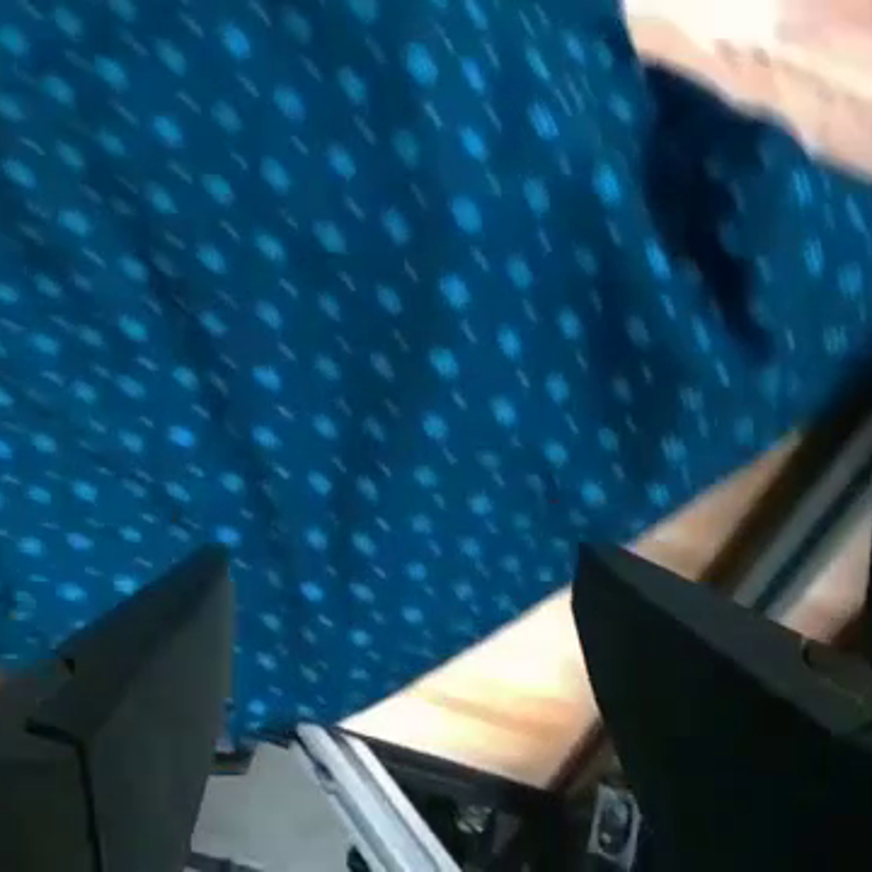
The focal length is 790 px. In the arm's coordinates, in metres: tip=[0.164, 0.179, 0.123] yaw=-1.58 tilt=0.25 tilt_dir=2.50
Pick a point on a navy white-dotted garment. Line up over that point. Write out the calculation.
Navy white-dotted garment: at (388, 287)
Where the gripper would land: (443, 341)
Gap right in the image ≈ -0.013 m
Gap up in the image ≈ 0.010 m
Image right, in the arm's axes = (cos(yaw), sin(yaw)) = (cos(-1.58), sin(-1.58)) = (-0.009, -1.000)
Image up, in the arm's axes = (-sin(yaw), cos(yaw)) = (1.000, -0.009)
Move = gap right · image right + gap up · image up = -0.013 · (-0.009, -1.000) + 0.010 · (1.000, -0.009) = (0.010, 0.013) m
Goal = tip + move = (0.164, 0.179) + (0.010, 0.013) = (0.174, 0.192) m
Length of the move = √(0.010² + 0.013²) = 0.016 m
Lined up to begin with (within 0.02 m)? 0.016 < 0.02, so yes
